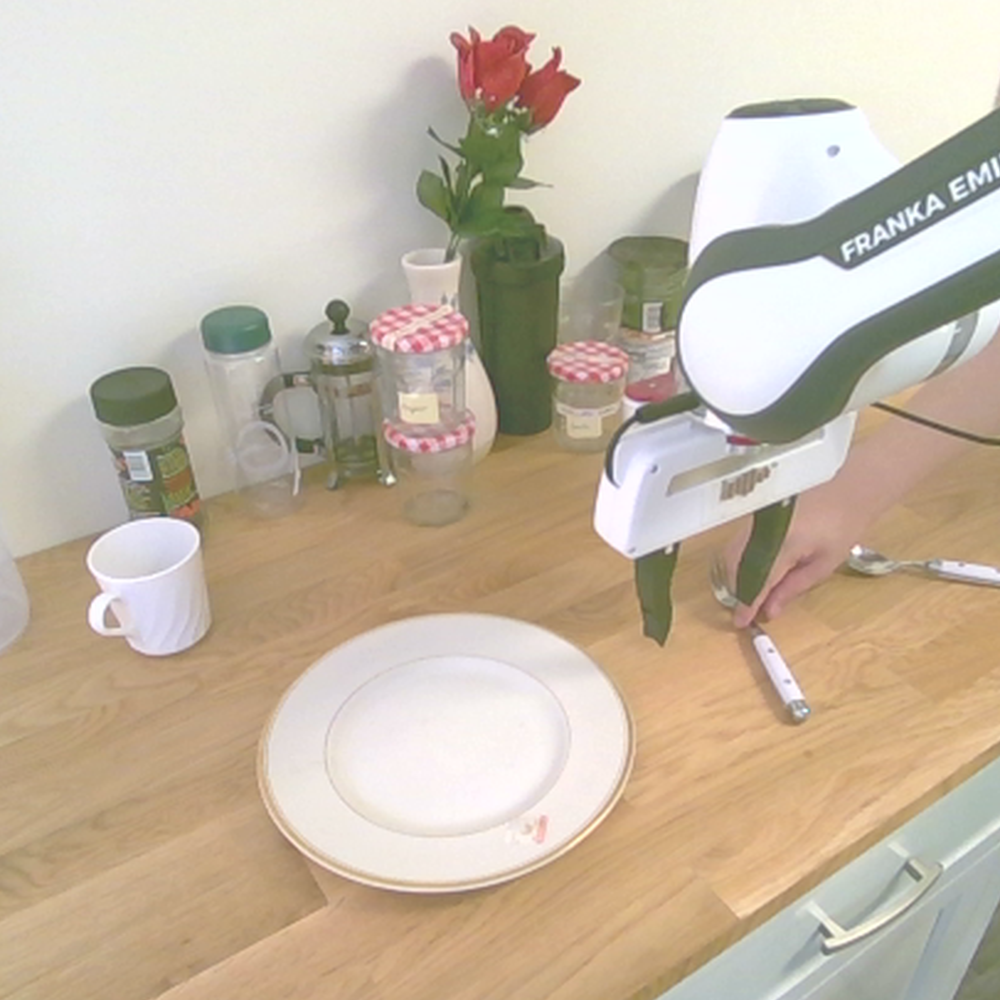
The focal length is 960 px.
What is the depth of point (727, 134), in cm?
50.7
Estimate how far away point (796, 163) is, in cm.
48.9
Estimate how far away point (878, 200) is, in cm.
37.4
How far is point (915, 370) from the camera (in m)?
0.456
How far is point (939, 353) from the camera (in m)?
0.461
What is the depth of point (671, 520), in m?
0.604
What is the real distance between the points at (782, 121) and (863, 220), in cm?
13.7
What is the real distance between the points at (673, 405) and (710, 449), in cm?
3.9
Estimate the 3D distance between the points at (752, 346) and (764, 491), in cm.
23.3
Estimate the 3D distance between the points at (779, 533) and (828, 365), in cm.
29.4
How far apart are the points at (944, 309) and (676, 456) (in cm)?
21.9
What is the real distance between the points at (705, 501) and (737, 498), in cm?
3.0
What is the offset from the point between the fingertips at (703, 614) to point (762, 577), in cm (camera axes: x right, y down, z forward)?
4.3, -2.7, -0.2
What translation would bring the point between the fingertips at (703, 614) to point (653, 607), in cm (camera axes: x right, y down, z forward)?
-4.2, -0.7, -4.2
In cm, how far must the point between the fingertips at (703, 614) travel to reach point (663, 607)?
6.4
